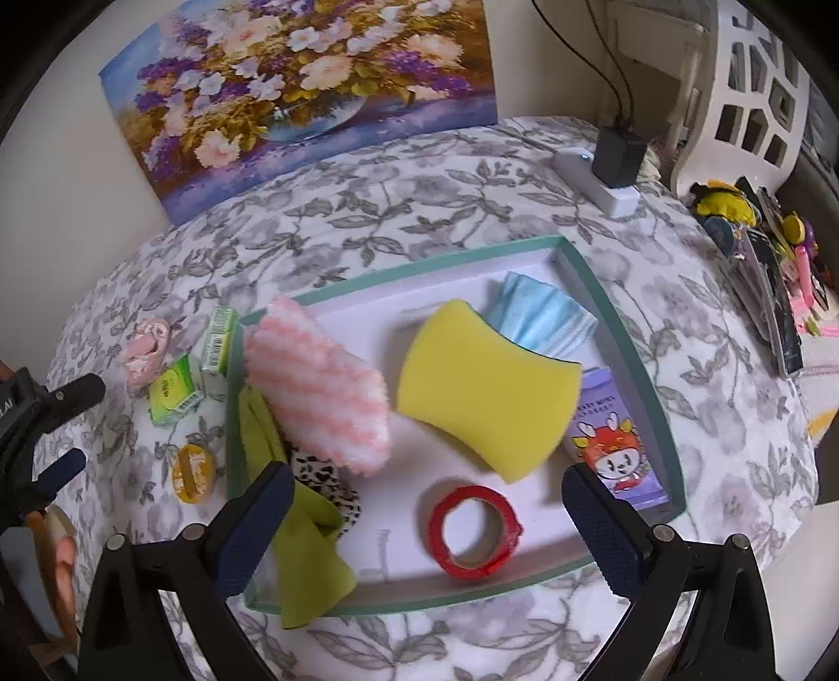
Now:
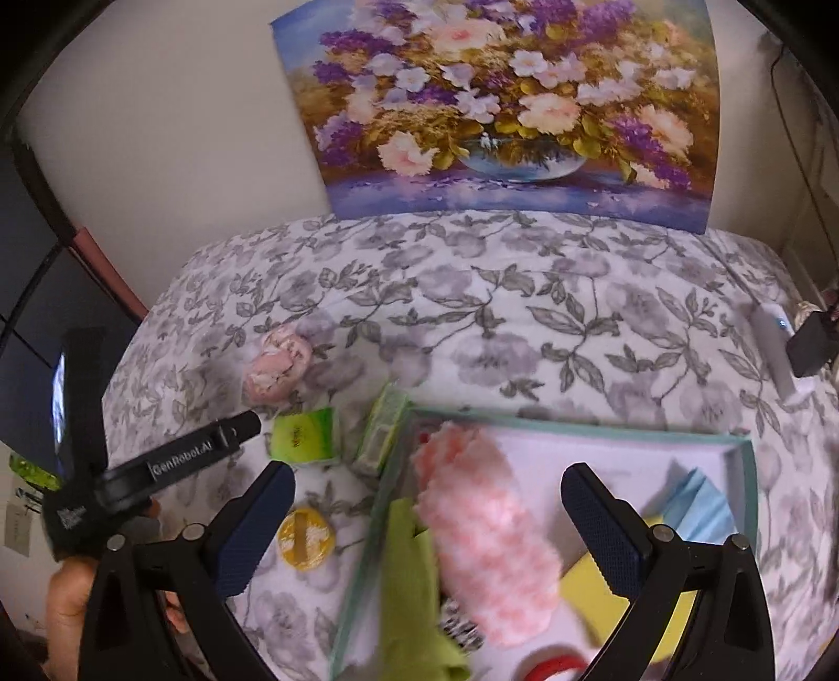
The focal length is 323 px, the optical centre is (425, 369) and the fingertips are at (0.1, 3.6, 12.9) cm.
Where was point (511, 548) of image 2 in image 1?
[327, 374]
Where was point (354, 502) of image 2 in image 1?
[221, 422]
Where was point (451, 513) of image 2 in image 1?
[267, 365]
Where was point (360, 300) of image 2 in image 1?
[198, 272]
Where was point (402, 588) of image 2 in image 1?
[253, 450]
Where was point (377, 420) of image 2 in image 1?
[211, 334]
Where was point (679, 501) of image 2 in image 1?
[501, 302]
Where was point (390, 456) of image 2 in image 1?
[228, 359]
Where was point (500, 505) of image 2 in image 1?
[309, 344]
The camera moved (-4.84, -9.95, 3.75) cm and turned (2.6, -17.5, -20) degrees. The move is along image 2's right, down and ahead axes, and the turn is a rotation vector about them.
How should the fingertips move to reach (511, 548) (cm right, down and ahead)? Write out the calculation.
In image 1: (327, 374)
Lens distortion: too large to triangulate
Estimated depth ≈ 15.8 cm
Right of the camera ≈ 4.9 cm
Down from the camera ≈ 10.1 cm
From the fingertips = (right, down, depth) - fingertips = (4.9, 10.1, 15.8) - (0.1, 3.6, 12.9) = (4.8, 6.5, 2.9) cm
Is that point where the fingertips would close? no
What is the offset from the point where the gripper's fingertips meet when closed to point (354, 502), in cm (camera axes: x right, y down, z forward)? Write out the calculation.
In image 1: (221, 422)
Lens distortion: too large to triangulate
Estimated depth ≈ 24.1 cm
Right of the camera ≈ -5.7 cm
Down from the camera ≈ 10.7 cm
From the fingertips = (right, down, depth) - fingertips = (-5.7, 10.7, 24.1) - (0.1, 3.6, 12.9) = (-5.8, 7.1, 11.2) cm
Is that point where the fingertips would close? no
